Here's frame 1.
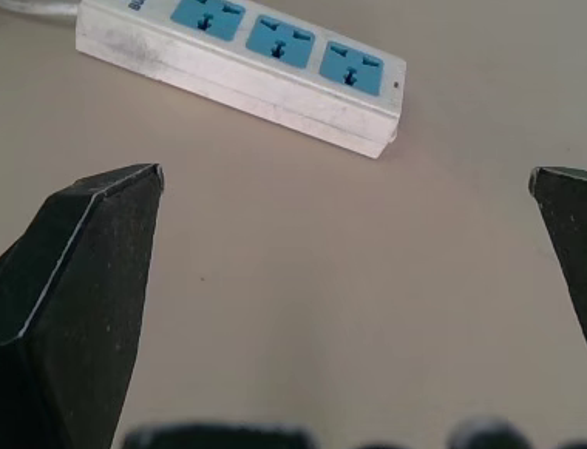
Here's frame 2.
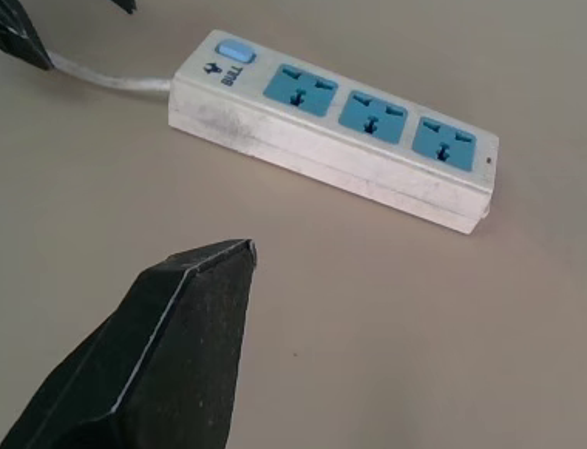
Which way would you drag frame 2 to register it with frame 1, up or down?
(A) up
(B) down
A
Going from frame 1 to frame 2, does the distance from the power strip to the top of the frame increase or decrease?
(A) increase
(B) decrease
A
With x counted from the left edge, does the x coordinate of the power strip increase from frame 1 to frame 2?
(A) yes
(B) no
A
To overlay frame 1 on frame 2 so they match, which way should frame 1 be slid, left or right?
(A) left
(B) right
B
